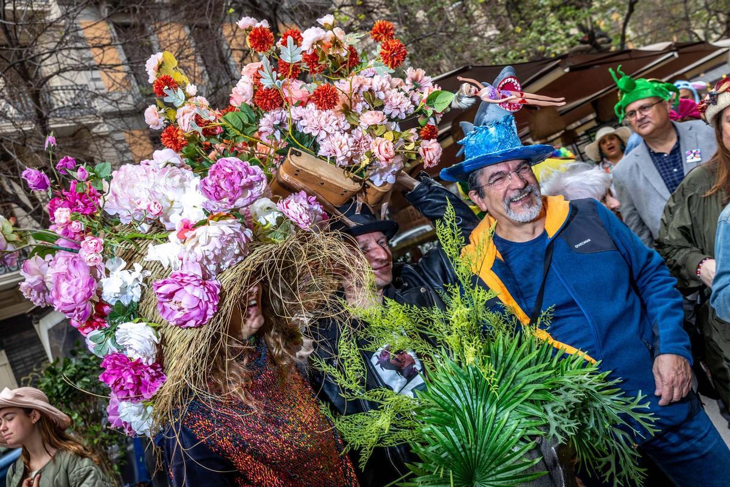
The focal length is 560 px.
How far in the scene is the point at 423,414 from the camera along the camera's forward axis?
1533mm

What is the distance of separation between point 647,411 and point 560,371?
82 centimetres

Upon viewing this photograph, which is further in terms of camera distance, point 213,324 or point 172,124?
point 172,124

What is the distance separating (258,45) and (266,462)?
62.8 inches

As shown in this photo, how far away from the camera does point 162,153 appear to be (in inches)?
83.4

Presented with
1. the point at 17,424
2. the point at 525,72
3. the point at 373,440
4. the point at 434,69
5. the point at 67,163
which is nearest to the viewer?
the point at 373,440

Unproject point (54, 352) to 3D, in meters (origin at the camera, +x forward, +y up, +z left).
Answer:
(8.08, -1.57, 4.46)

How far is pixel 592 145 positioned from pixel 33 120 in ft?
19.2

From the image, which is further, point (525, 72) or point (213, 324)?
point (525, 72)

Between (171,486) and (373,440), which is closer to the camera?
(373,440)

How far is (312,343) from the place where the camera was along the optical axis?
2303mm

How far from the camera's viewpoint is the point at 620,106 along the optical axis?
3914 mm

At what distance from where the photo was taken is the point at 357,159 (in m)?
2.28

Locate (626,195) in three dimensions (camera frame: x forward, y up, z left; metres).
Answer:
(3.96, 0.34, -1.84)

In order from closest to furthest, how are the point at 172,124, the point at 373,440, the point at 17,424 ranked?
1. the point at 373,440
2. the point at 172,124
3. the point at 17,424

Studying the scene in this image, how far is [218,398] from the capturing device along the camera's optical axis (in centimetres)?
196

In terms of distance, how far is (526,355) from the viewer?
5.32 ft

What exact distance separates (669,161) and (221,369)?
324cm

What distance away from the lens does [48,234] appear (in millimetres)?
1899

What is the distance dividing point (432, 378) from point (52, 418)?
306cm

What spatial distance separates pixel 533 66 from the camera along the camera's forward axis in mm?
5820

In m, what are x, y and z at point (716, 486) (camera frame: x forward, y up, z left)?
(2.13, -0.92, -1.33)

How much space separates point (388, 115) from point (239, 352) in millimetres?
1152
